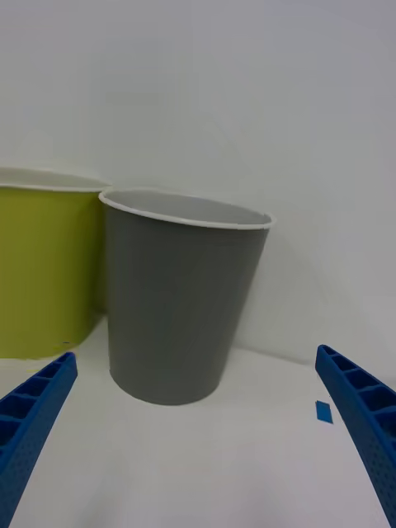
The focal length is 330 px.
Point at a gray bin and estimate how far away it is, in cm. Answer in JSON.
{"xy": [178, 305], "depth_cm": 33.6}
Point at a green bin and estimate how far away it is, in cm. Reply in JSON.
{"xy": [41, 271], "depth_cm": 38.6}
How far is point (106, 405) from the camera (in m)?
0.375
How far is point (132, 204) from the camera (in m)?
0.438
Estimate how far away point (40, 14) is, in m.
0.454
